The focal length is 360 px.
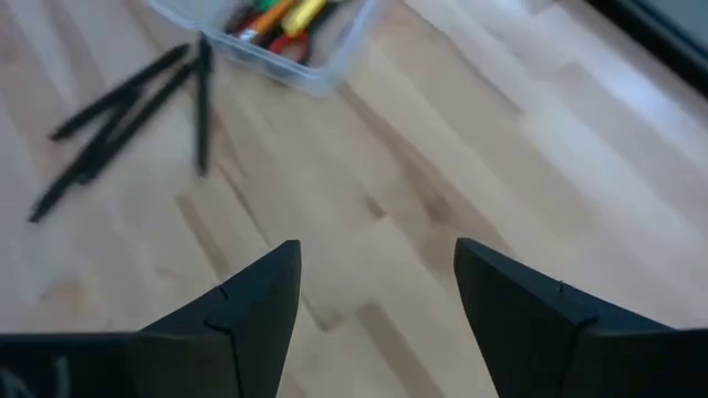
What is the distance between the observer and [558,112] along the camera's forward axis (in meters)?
0.30

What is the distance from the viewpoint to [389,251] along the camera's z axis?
0.27m

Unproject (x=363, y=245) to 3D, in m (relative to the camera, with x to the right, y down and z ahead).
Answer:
(0.008, 0.035, 0.270)

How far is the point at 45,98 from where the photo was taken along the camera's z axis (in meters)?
0.32

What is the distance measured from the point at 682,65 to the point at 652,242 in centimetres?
15.8

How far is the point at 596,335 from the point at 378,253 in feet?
0.70

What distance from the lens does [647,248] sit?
261mm

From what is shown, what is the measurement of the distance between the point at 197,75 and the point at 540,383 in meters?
0.34

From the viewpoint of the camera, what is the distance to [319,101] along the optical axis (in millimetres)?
308

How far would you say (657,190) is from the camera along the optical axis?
0.27 meters

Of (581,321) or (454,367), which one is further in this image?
(454,367)

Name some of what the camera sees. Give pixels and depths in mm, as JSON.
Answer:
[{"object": "box", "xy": [297, 69], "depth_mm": 296}]

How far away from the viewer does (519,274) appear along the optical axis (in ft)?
0.27

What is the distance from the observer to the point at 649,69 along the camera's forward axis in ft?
1.00

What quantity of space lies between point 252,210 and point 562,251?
9.25 inches

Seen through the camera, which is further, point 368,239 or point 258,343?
point 368,239

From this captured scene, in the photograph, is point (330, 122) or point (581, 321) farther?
point (330, 122)

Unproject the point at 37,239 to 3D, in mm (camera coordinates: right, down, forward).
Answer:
(-249, 31, 281)
